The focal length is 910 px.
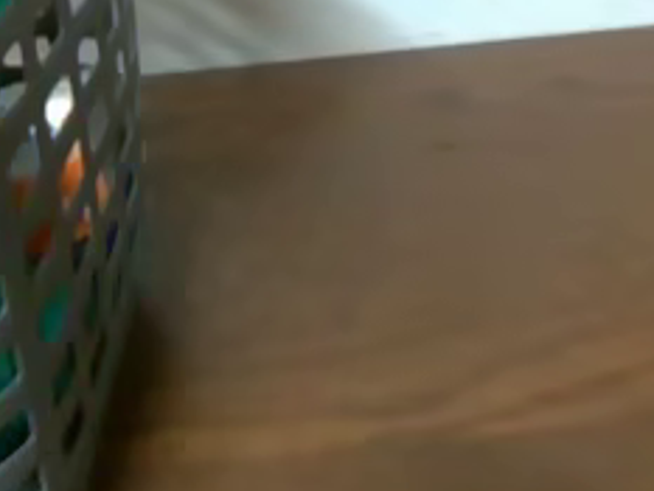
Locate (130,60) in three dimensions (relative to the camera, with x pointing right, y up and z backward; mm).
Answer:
(-76, 72, -351)

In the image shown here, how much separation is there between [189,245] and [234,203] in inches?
1.60

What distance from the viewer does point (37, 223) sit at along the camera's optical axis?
23.9 centimetres

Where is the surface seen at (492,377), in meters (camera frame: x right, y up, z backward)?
(0.064, -0.050, -0.353)

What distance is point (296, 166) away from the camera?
1.637ft

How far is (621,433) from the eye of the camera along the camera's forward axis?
32.3 centimetres

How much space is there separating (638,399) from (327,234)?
169 mm

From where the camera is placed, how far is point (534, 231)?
0.430m

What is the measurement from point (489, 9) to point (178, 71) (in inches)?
8.58

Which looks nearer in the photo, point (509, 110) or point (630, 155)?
point (630, 155)

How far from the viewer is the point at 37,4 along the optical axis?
0.752ft

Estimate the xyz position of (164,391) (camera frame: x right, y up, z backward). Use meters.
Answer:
(-0.063, -0.056, -0.363)

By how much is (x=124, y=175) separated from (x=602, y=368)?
0.643ft

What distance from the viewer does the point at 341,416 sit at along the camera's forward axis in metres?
0.343

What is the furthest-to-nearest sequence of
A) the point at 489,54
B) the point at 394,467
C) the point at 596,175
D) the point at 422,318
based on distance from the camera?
the point at 489,54, the point at 596,175, the point at 422,318, the point at 394,467

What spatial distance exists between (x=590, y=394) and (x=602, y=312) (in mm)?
50

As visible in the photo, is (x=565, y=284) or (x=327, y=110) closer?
(x=565, y=284)

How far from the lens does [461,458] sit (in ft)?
1.055

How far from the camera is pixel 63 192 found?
25.7cm

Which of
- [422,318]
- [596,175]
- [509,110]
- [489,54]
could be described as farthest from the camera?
[489,54]

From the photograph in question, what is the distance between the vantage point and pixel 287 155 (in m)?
0.512

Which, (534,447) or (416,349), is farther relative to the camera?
(416,349)

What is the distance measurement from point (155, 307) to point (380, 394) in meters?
0.115
